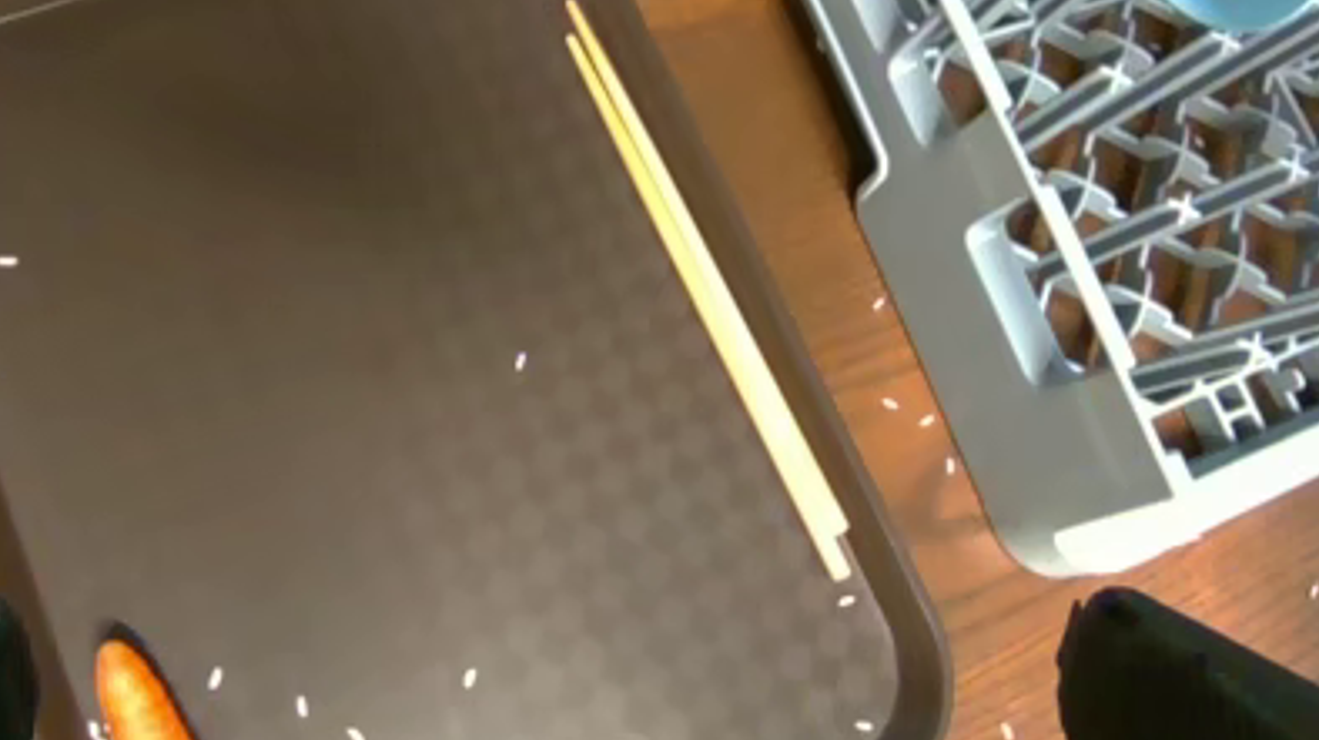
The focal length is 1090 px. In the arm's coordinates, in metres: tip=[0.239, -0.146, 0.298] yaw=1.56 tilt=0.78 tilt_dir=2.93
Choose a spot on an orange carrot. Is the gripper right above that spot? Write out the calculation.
Orange carrot: pixel (152, 721)
Where the gripper would land: (377, 617)
Offset right in the image ≈ -0.070 m
Offset up in the image ≈ -0.033 m
Image right, in the arm's axes = (cos(yaw), sin(yaw)) = (cos(1.56), sin(1.56)) = (0.011, 1.000)
Image up, in the arm's axes = (-sin(yaw), cos(yaw)) = (-1.000, 0.011)
Move = offset right × image right + offset up × image up = -0.070 × (0.011, 1.000) + (-0.033) × (-1.000, 0.011) = (0.032, -0.070) m
Target = tip + move = (0.239, -0.146) + (0.032, -0.070) = (0.271, -0.216) m
Length of the move = √(0.032² + (-0.070)²) = 0.077 m
Lined up (within 0.02 m)? 0.077 ≥ 0.02, so no
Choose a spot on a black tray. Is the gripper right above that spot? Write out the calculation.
Black tray: pixel (346, 443)
Where the gripper would land: (377, 617)
Offset right in the image ≈ -0.014 m
Offset up in the image ≈ 0.060 m
Image right, in the arm's axes = (cos(yaw), sin(yaw)) = (cos(1.56), sin(1.56)) = (0.011, 1.000)
Image up, in the arm's axes = (-sin(yaw), cos(yaw)) = (-1.000, 0.011)
Move = offset right × image right + offset up × image up = -0.014 × (0.011, 1.000) + 0.060 × (-1.000, 0.011) = (-0.060, -0.013) m
Target = tip + move = (0.239, -0.146) + (-0.060, -0.013) = (0.179, -0.159) m
Length of the move = √((-0.060)² + (-0.013)²) = 0.061 m
Lined up (within 0.02 m)? 0.061 ≥ 0.02, so no
